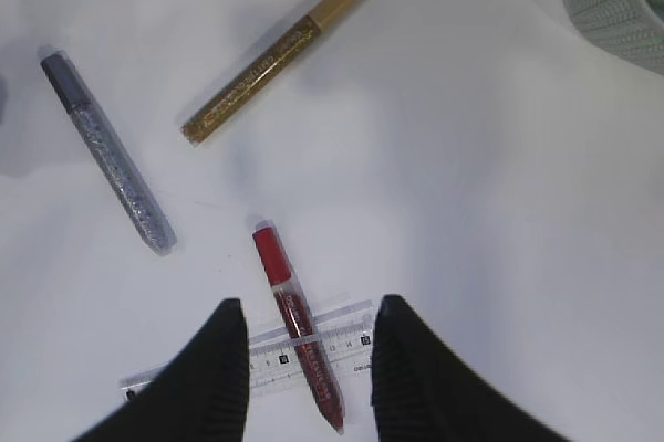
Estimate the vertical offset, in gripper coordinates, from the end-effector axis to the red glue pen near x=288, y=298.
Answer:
down 11.3 centimeters
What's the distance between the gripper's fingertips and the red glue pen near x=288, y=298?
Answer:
20.3 centimeters
